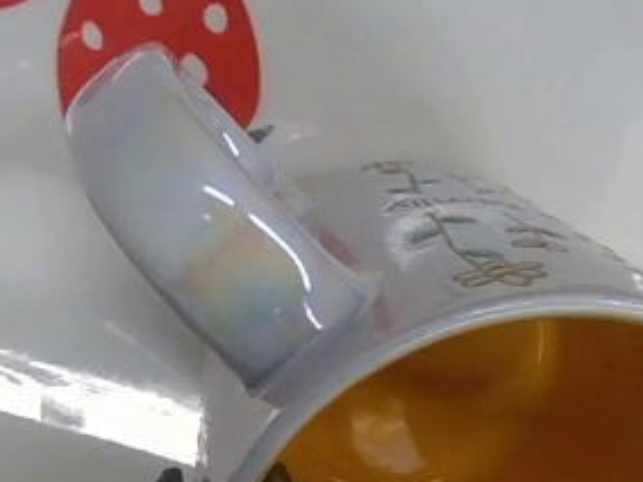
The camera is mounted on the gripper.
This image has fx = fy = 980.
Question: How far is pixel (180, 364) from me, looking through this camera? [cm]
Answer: about 23.7 cm

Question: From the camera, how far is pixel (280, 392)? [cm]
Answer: about 12.2 cm

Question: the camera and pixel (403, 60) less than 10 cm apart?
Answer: no

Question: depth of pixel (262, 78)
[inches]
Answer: about 9.0 in

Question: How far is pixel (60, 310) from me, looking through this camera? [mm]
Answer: about 225 mm

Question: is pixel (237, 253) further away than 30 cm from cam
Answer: no

